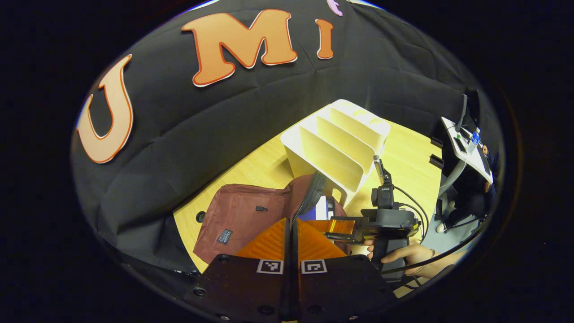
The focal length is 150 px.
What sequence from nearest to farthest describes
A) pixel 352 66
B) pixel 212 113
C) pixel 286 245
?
pixel 286 245
pixel 212 113
pixel 352 66

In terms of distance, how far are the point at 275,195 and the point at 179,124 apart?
1.169 feet

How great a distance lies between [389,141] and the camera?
531mm

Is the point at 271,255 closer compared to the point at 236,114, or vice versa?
the point at 271,255

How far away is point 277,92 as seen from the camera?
1.608 feet

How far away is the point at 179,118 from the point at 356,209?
58.4cm

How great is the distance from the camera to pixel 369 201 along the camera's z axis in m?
0.383

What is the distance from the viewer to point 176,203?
0.450 meters

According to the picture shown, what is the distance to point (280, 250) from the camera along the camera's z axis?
0.276 ft

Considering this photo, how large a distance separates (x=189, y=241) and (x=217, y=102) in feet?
1.893

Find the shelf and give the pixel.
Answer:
(336, 143)

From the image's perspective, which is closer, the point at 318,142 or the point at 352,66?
the point at 318,142

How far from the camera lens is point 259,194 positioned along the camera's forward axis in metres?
0.393

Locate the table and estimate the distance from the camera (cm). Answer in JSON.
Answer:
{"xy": [403, 157], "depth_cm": 45.7}

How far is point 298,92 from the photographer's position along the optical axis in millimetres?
574

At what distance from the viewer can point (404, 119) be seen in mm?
914

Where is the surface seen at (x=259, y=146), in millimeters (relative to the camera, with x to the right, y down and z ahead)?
(-126, -96, 671)

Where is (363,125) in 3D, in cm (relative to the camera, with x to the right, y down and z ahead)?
(26.6, -15.3, 42.7)

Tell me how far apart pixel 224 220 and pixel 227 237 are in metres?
0.055
